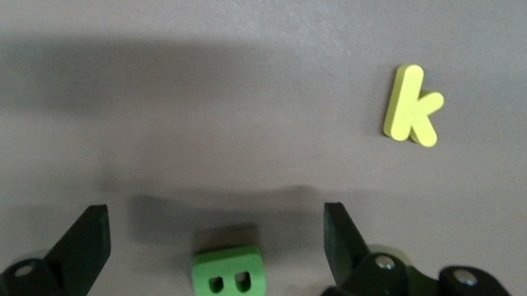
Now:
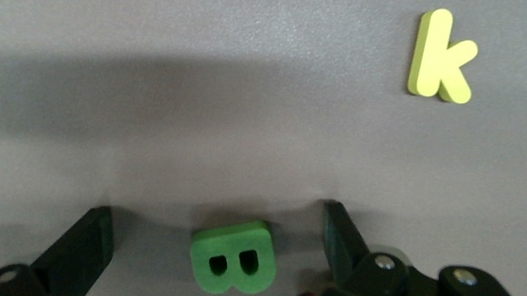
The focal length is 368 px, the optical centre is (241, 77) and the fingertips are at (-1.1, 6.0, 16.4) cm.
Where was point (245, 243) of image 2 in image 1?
[239, 266]
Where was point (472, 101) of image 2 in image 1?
[437, 144]
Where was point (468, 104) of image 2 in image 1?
[434, 147]
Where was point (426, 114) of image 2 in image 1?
[398, 153]
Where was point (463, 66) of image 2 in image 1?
[430, 114]
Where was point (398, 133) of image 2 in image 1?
[375, 168]
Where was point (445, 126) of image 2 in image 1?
[414, 164]
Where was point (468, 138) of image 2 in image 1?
[434, 174]
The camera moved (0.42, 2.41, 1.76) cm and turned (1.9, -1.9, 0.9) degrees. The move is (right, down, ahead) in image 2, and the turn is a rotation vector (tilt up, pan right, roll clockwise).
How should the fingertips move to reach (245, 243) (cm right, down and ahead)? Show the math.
In image 1: (239, 266)
Lens distortion: small
Without the rotation = (239, 266) rotated by (-1.9, 1.9, -0.9) degrees = (254, 282)
Shift in y = 282 − 243 = 39 px
Pixels from centre = 282 − 77 = 205 px
Depth = (focal length × move down − pixels from centre × move ahead) / shift = (368 × 2.41 − 205 × 1.76) / 39 = (886.88 − 360.8) / 39 = 526.08 / 39 = 13.5 cm
Right of the camera = (x − centre x) × depth / focal length = (245 − 241) × 13.5 / 368 = 0.1 cm
Down from the camera = (y − centre y) × depth / focal length = (243 − 77) × 13.5 / 368 = 6.1 cm
Offset = (right, down, depth) − fingertips = (0.1, 6.1, 13.5) − (-1.1, 6.0, 16.4) = (1.2, 0.1, -2.9) cm
Between the fingers? maybe
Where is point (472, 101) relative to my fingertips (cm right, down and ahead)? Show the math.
In image 1: (437, 144)
Lens distortion: small
Without the rotation = (437, 144) rotated by (-1.9, 1.9, -0.9) degrees = (455, 155)
Shift in y = 155 − 101 = 54 px
Pixels from centre = 155 − 77 = 78 px
Depth = (focal length × move down − pixels from centre × move ahead) / shift = (368 × 2.41 − 78 × 1.76) / 54 = (886.88 − 137.28) / 54 = 749.6 / 54 = 13.9 cm
Right of the camera ≈ 8.9 cm
Down from the camera ≈ 0.9 cm
Offset = (right, down, depth) − fingertips = (8.9, 0.9, 13.9) − (-1.1, 6.0, 16.4) = (10.0, -5.1, -2.5) cm
Between the fingers? no
